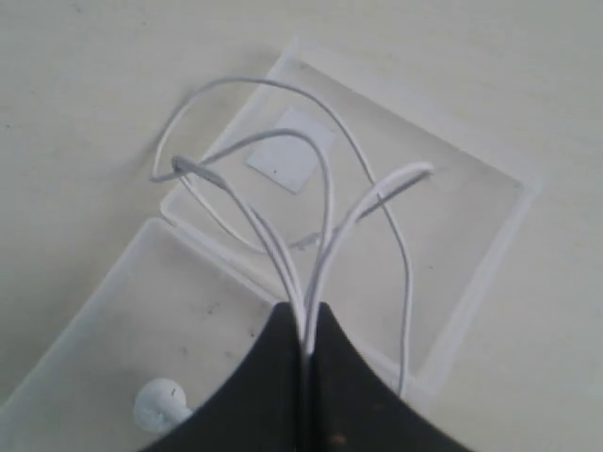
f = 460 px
Estimate the distance from the camera to the spot at column 169, row 323. 16.8 cm.
Give the depth of the spot at column 153, row 428 relative to the camera. 15.6 cm.
40 cm: is the case at column 471, row 245 farther than that from the camera? No.
